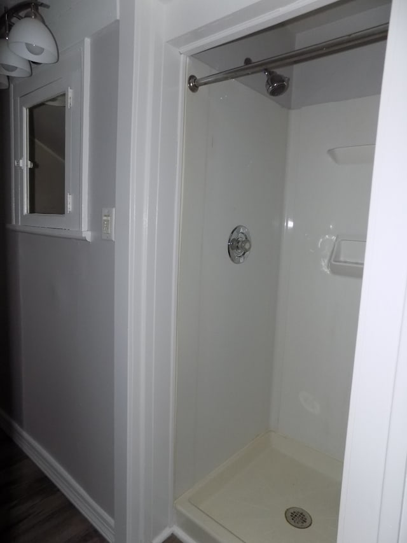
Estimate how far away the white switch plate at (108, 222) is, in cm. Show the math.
Endpoints: (108, 207), (107, 239)
Real size ≈ 11.4 cm
Apparent size = sqrt((108 - 107)^2 + (239 - 207)^2) = 32 px
Focal length ≈ 350 px
Depth = focal length * real size / apparent size = 350 * 11.4 / 32 = 124.7 cm
